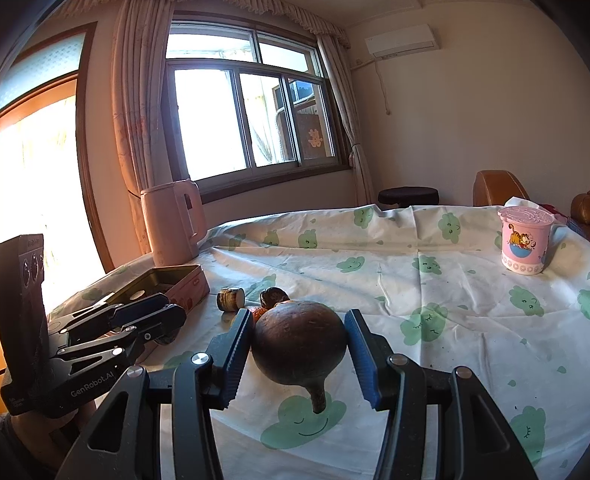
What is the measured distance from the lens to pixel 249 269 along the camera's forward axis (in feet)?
1.364

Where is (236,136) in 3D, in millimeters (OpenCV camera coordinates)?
(-430, -772, 1555)

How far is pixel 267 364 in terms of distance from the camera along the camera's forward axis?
0.303 ft

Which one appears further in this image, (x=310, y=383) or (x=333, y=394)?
(x=333, y=394)

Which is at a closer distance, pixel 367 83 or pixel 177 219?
pixel 177 219

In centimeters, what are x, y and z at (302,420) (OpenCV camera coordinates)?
(0.5, 13.1, 13.0)

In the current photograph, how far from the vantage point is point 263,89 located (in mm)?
1676

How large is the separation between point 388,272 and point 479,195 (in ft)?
4.496

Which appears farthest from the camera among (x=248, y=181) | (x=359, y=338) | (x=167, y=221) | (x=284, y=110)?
(x=284, y=110)

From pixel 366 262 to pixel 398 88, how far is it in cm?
249.8

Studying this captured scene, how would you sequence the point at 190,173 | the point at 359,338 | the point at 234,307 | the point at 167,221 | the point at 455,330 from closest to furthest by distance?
the point at 359,338 < the point at 455,330 < the point at 234,307 < the point at 167,221 < the point at 190,173

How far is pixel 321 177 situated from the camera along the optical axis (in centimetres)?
206.2

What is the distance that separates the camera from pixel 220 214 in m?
1.425

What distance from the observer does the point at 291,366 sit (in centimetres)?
8.8

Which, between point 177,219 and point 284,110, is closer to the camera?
point 177,219

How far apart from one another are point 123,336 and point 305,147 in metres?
2.175

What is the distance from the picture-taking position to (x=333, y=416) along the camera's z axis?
5.11 inches

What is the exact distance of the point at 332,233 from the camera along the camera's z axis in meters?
0.458

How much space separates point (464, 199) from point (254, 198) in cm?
203.2

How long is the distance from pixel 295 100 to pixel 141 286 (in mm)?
2120

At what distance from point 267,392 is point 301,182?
1844mm

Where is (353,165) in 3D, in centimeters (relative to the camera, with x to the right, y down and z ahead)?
(62.0, -79.1, 230.6)

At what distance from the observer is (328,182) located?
6.988 ft
